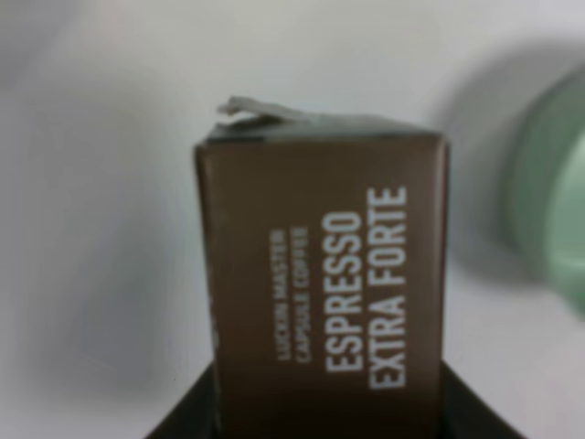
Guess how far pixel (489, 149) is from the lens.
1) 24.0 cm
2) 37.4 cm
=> 1
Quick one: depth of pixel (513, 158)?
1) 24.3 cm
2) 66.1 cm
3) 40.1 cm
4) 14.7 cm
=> 1
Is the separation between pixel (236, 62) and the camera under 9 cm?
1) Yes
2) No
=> 2
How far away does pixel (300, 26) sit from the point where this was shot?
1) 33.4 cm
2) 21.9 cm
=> 2
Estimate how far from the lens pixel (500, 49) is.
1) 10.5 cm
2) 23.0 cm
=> 2
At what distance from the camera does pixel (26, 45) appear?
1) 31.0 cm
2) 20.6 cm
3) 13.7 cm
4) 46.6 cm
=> 2
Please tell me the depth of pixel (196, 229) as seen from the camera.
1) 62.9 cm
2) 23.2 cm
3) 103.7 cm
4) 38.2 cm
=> 2
